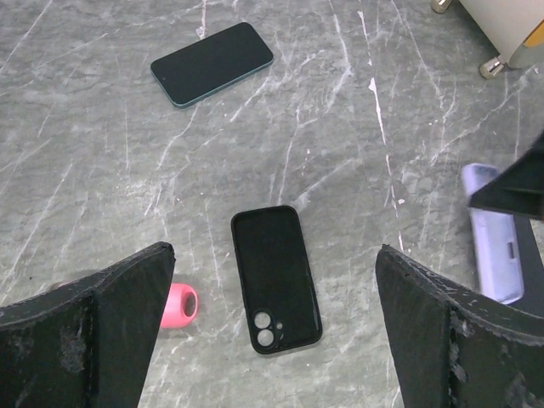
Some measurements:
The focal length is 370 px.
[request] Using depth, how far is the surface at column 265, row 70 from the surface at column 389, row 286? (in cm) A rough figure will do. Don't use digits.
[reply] forty-one centimetres
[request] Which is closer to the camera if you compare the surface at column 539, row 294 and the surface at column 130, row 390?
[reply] the surface at column 130, row 390
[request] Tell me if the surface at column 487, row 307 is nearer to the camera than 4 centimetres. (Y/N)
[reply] N
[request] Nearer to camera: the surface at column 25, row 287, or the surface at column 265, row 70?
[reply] the surface at column 25, row 287
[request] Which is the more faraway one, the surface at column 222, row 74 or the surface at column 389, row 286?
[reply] the surface at column 222, row 74
